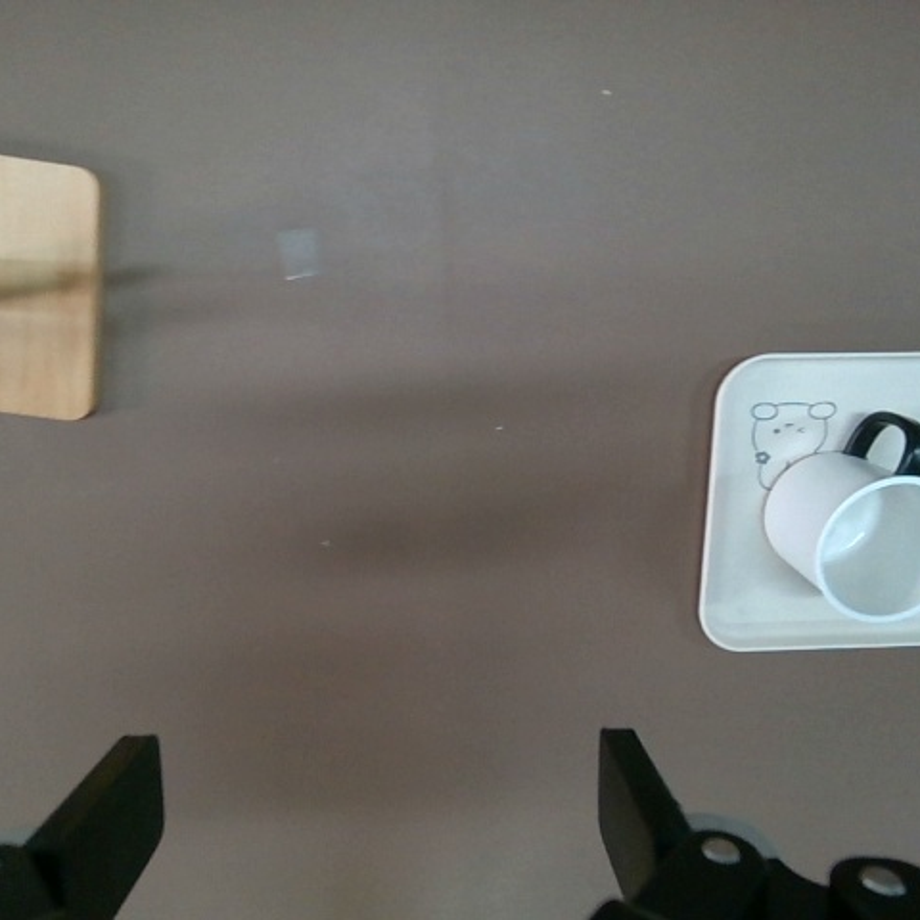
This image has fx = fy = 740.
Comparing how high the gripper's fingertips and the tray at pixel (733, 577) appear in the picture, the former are lower.
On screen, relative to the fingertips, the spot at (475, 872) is lower.
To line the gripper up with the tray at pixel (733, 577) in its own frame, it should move 23.0cm to the right and 5.1cm down.
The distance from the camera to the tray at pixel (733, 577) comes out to 54.1cm.
